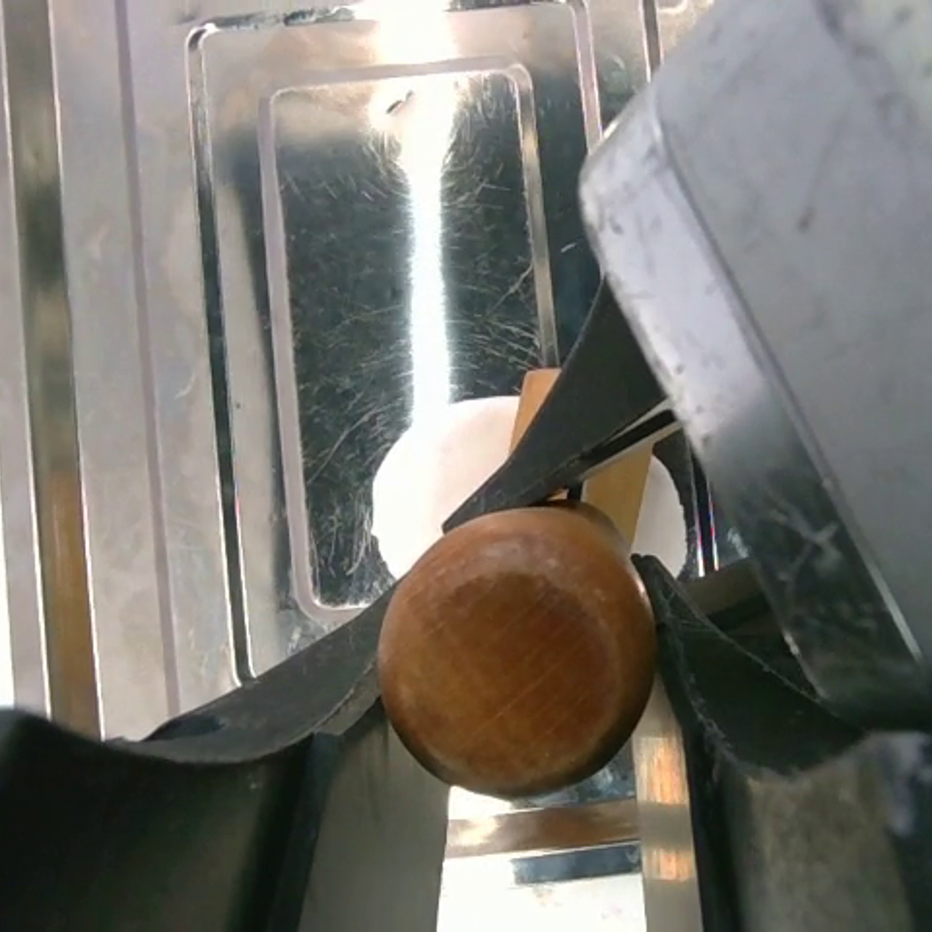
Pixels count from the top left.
the thin white roundish dumpling wrapper @ (447, 451) distance to camera (millimeters): 269
the wooden rolling pin @ (517, 649) physical width (millimeters): 30
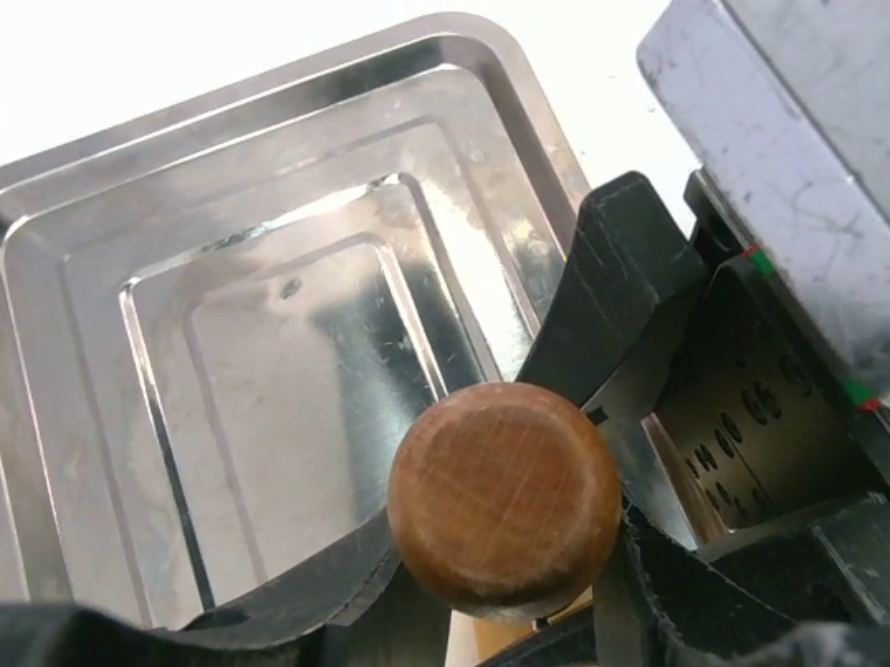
the brown wooden knob handle @ (503, 479) distance to camera (millimeters): 88
the brown wooden knob handle @ (503, 479) physical width (millimeters): 29
